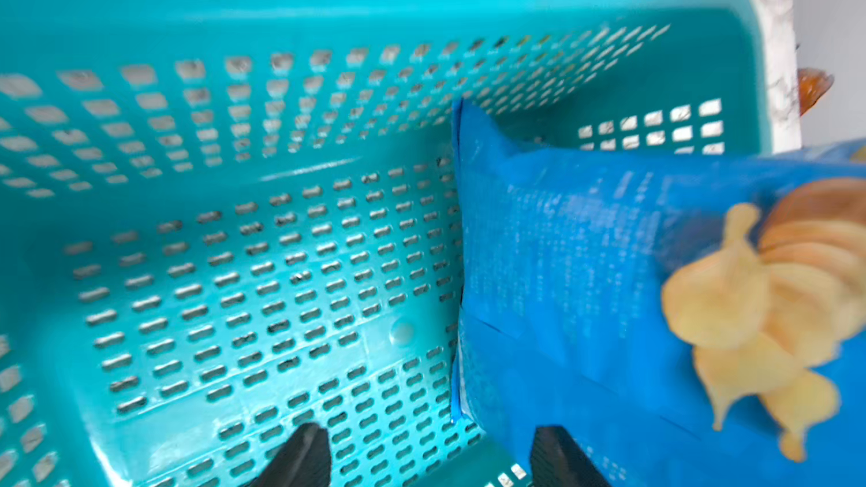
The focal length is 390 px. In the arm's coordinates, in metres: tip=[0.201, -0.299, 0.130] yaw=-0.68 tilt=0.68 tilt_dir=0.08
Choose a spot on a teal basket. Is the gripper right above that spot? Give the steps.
Teal basket: at (168, 260)
Spot straight below the gripper: (315, 328)
Offset right in the picture ≈ -0.060 m
Offset up in the picture ≈ 0.035 m
Picture right, in the arm's axes = (cos(yaw), sin(yaw)) = (cos(-0.68), sin(-0.68)) = (0.778, -0.629)
Picture up, in the arm's axes = (-sin(yaw), cos(yaw)) = (0.629, 0.778)
Move = offset right * picture right + offset up * picture up = -0.060 * (0.778, -0.629) + 0.035 * (0.629, 0.778) = (-0.025, 0.065) m
Goal = tip + move = (0.201, -0.299) + (-0.025, 0.065) = (0.176, -0.234) m
Distance to move = sqrt((-0.025)^2 + 0.065^2) = 0.070 m
Lined up (within 0.02 m)? 0.070 >= 0.02, so no
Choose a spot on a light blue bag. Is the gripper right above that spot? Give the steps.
Light blue bag: at (583, 226)
Spot straight below the gripper: (315, 328)
Offset right in the picture ≈ 0.061 m
Offset up in the picture ≈ 0.048 m
Picture right, in the arm's axes = (cos(yaw), sin(yaw)) = (cos(-0.68), sin(-0.68)) = (0.778, -0.629)
Picture up, in the arm's axes = (-sin(yaw), cos(yaw)) = (0.629, 0.778)
Move = offset right * picture right + offset up * picture up = 0.061 * (0.778, -0.629) + 0.048 * (0.629, 0.778) = (0.078, -0.001) m
Goal = tip + move = (0.201, -0.299) + (0.078, -0.001) = (0.279, -0.300) m
Distance to move = sqrt(0.078^2 + (-0.001)^2) = 0.078 m
Lined up (within 0.02 m)? 0.078 >= 0.02, so no
